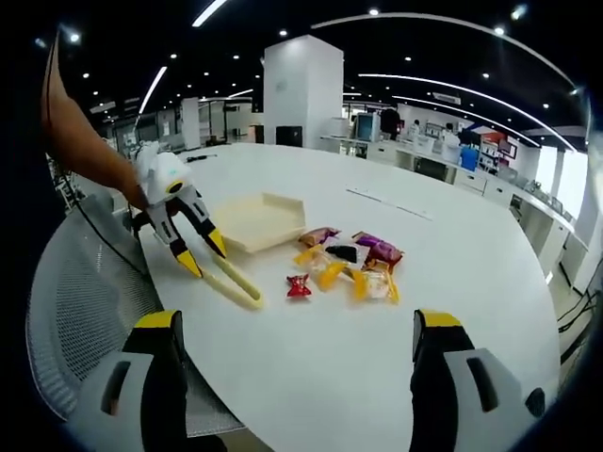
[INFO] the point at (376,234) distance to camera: 39 centimeters
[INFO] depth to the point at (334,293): 26 centimeters
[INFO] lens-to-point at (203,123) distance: 543 centimeters
